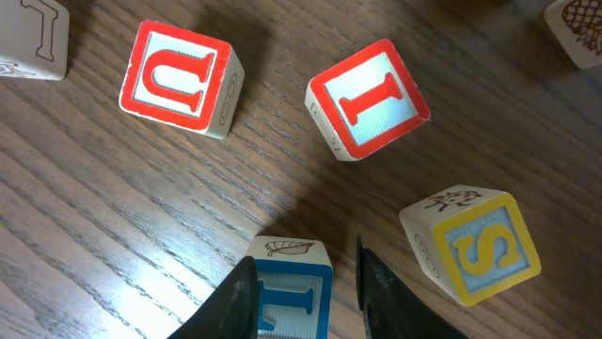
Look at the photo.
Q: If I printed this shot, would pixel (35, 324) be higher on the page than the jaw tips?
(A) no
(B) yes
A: A
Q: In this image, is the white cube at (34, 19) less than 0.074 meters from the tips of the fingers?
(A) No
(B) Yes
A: A
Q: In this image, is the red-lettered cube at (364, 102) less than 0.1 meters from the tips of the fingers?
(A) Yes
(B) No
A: A
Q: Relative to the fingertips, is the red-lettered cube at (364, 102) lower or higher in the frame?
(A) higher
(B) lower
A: A
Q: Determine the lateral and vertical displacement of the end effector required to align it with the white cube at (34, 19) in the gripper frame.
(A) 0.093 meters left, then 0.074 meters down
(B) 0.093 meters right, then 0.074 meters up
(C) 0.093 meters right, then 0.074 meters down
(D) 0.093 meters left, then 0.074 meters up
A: D
